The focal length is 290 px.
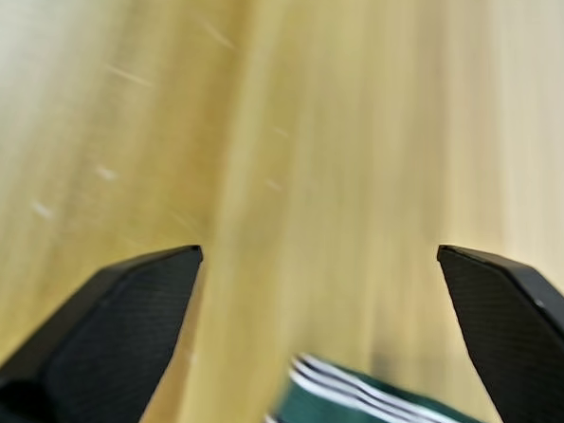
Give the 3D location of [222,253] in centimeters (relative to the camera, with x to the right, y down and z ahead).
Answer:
(-2.5, 1.8, 12.3)

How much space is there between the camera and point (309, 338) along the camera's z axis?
0.13m

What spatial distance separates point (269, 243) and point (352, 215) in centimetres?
5.3

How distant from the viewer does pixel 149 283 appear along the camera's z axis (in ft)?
0.23

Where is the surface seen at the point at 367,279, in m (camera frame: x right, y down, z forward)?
(0.047, 0.037, 0.154)

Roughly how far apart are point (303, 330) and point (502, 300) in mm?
87

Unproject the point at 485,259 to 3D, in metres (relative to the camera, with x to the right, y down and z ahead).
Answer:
(0.052, 0.012, 0.071)

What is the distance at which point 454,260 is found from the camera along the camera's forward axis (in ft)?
0.28

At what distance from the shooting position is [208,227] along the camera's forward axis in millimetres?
122

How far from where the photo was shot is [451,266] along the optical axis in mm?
88

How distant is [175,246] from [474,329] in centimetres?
10.9

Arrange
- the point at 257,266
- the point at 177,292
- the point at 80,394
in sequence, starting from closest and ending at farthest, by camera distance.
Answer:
the point at 80,394 → the point at 177,292 → the point at 257,266

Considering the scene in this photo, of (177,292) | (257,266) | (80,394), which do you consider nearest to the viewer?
(80,394)

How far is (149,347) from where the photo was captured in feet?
0.23

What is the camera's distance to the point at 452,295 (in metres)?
0.09

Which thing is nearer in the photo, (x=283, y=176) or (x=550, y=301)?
(x=550, y=301)

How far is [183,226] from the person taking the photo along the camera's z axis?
0.12m

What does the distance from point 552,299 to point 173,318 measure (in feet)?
0.30

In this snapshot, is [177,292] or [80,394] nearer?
[80,394]

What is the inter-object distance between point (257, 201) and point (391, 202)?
8.9 centimetres

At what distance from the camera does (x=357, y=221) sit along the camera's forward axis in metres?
0.16

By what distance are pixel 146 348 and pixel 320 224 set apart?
9.9 centimetres
